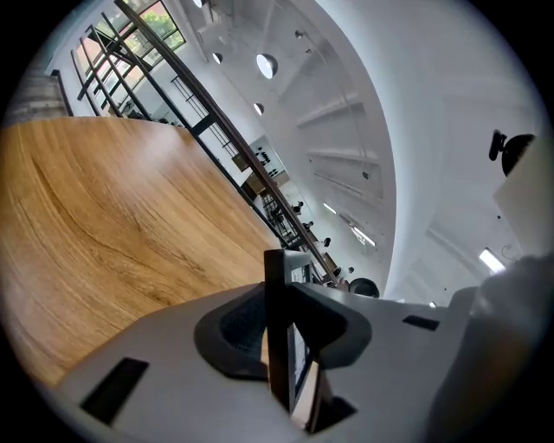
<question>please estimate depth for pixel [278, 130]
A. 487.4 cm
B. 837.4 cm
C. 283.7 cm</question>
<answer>A.</answer>
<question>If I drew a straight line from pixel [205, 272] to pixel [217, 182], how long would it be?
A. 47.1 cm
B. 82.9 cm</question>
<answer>A.</answer>
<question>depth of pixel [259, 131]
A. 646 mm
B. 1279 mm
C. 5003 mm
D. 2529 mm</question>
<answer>C.</answer>
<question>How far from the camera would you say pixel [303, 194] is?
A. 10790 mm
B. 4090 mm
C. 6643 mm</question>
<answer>C.</answer>
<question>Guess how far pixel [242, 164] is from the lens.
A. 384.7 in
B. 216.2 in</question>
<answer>B.</answer>
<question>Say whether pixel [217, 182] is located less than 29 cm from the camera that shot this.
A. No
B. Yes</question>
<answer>A.</answer>
